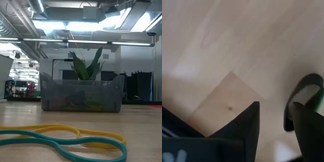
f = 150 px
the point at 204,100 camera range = 6.6 inches
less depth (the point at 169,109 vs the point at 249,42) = the point at 249,42
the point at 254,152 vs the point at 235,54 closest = the point at 254,152
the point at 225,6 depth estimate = 4.5 inches
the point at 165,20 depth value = 5.2 inches
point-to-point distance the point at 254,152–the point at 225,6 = 4.1 inches
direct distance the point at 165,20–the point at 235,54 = 2.6 inches
